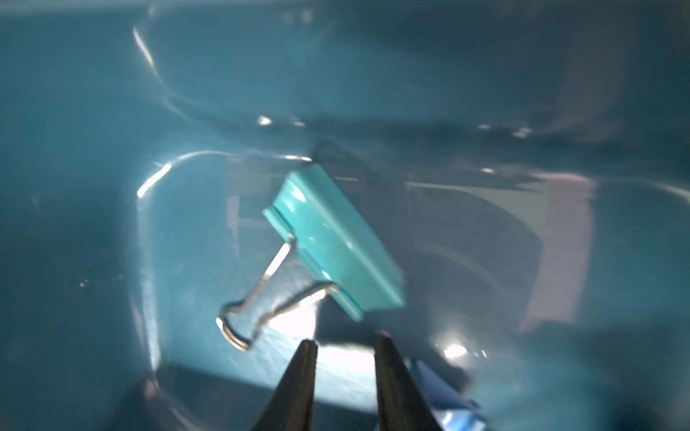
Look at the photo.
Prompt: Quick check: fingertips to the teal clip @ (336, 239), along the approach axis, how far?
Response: ~0.014 metres

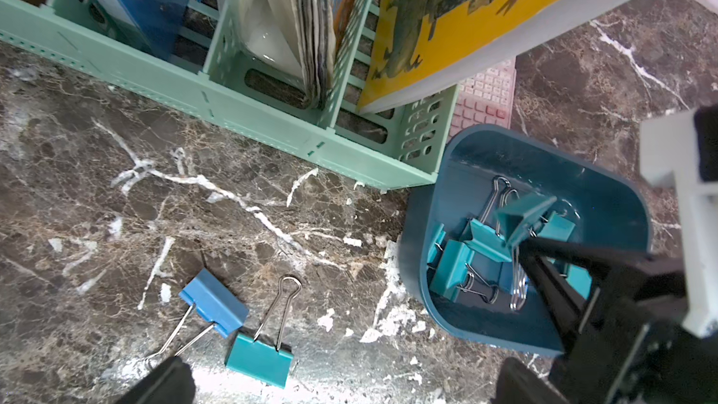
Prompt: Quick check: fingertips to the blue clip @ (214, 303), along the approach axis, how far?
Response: ~0.122 metres

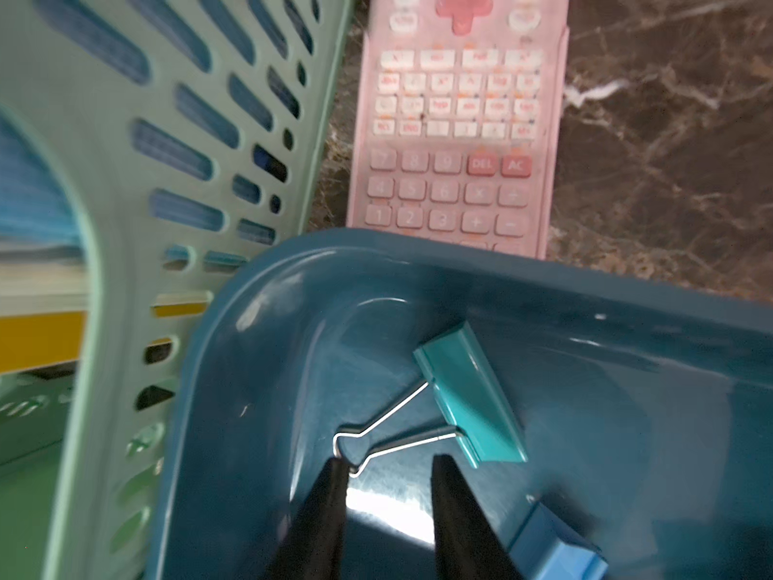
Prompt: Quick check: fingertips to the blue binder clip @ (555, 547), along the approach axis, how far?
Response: ~0.008 metres

